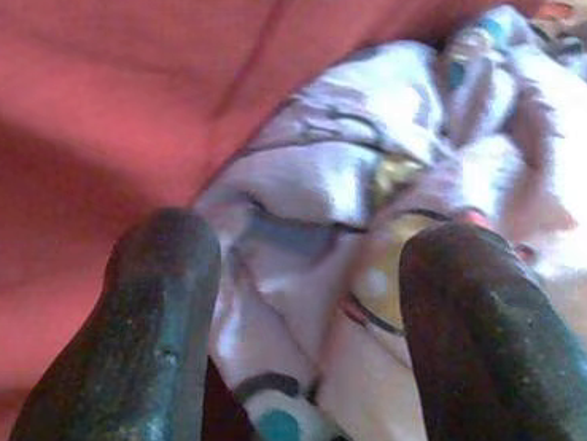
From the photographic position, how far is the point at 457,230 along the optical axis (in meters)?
0.10

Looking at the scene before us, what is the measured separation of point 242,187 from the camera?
13.66 inches

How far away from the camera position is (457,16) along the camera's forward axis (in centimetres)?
49.0

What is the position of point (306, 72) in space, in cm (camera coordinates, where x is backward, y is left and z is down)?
(-36.9, -0.7, -8.4)

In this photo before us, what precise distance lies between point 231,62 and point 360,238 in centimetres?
11.7

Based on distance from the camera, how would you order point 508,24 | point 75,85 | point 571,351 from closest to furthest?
point 571,351, point 75,85, point 508,24

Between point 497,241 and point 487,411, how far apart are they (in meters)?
0.03

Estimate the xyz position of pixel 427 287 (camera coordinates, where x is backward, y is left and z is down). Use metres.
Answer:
(-0.092, -0.019, 0.009)

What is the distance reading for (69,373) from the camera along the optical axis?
0.06 m

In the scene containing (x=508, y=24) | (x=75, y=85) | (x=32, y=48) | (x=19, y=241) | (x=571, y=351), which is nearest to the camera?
(x=571, y=351)

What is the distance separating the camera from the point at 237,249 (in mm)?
354

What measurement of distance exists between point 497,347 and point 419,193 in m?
0.27

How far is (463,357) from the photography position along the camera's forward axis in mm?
76

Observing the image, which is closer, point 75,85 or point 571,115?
point 75,85

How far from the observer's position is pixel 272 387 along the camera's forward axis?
1.061 ft

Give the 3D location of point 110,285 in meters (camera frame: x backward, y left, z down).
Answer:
(-0.077, 0.022, 0.008)

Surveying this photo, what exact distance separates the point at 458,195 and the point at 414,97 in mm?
103

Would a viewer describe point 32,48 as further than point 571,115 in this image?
No

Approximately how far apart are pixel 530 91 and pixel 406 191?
134 millimetres

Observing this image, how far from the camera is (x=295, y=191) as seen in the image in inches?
13.56

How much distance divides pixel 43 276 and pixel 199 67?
0.310 ft

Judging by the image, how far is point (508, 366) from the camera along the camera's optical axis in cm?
6.6

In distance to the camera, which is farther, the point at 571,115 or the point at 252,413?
the point at 571,115
